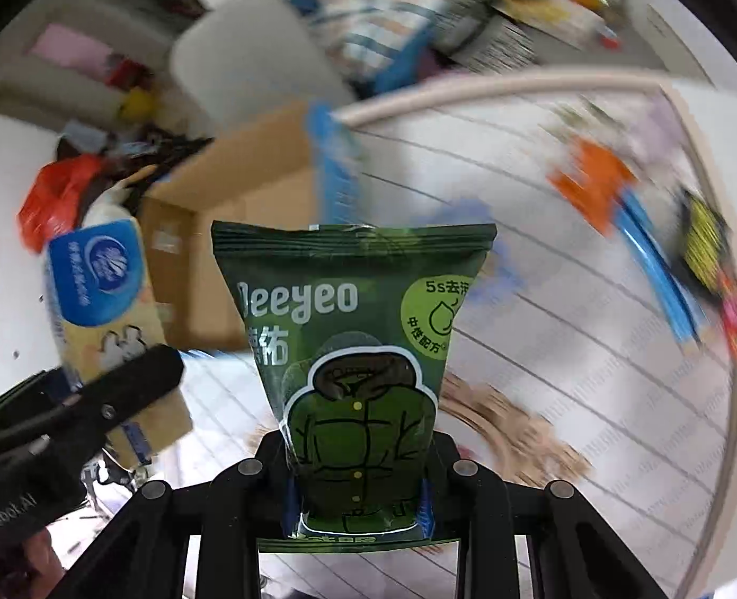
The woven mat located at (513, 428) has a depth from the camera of 25.2 cm.
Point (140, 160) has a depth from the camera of 148.9 cm.
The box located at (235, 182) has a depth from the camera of 39.8 cm.
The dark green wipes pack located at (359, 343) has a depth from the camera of 8.0 cm.
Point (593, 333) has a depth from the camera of 23.5 cm.
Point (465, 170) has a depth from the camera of 30.6 cm.
